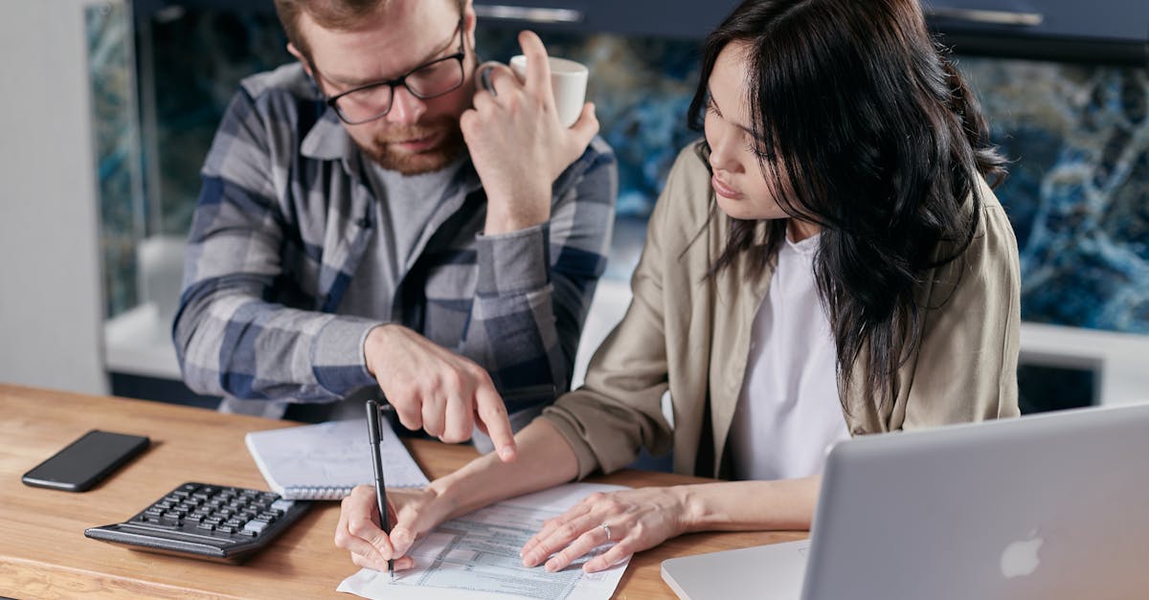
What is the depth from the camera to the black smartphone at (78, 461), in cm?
128.0
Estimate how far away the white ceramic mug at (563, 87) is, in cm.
152.5
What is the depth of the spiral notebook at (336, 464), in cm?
130.9
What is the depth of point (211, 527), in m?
1.116
